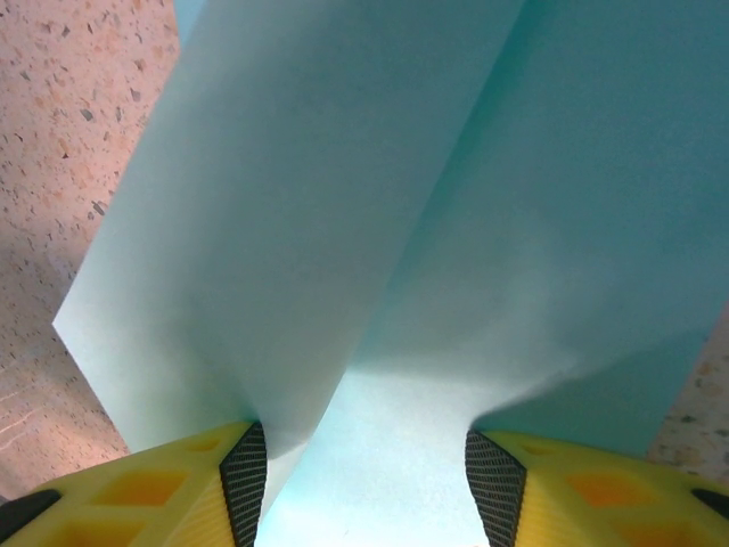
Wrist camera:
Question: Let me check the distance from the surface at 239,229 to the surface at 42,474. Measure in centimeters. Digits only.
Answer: 33.4

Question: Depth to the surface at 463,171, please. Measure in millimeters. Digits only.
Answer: 68

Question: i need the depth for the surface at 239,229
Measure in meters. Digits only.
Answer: 0.087

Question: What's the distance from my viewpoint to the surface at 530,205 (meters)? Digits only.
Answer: 0.065

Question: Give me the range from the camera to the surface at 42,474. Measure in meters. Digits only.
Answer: 0.309

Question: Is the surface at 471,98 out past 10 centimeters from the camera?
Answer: no

